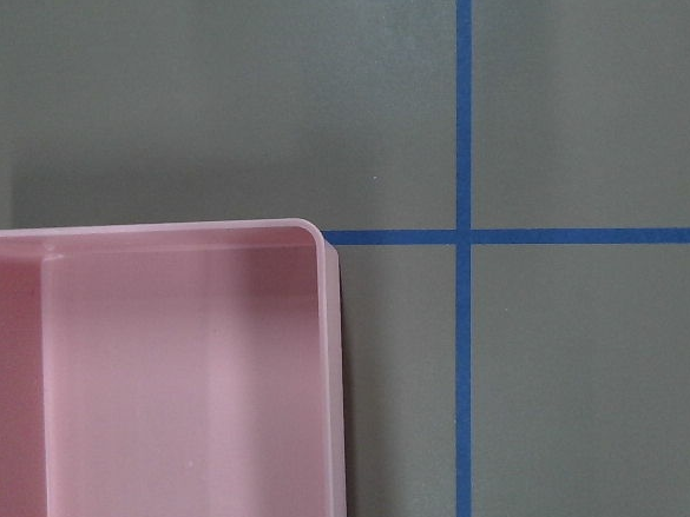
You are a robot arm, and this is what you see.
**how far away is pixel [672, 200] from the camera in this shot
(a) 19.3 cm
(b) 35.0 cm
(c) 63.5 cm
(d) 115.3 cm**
(b)

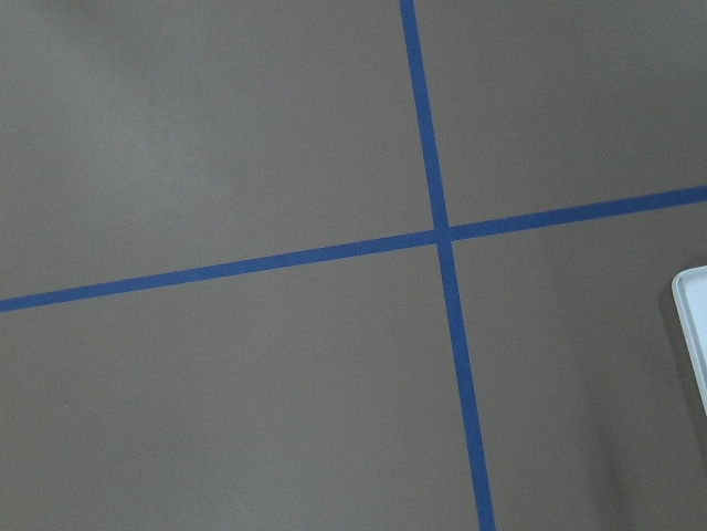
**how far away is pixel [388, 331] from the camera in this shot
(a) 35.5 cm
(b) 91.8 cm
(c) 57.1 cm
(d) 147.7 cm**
(a)

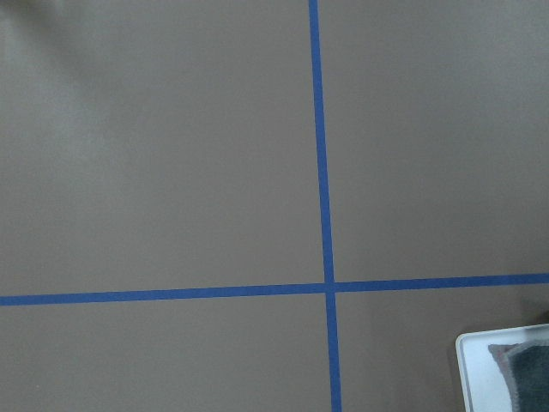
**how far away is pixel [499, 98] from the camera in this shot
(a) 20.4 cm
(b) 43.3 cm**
(b)

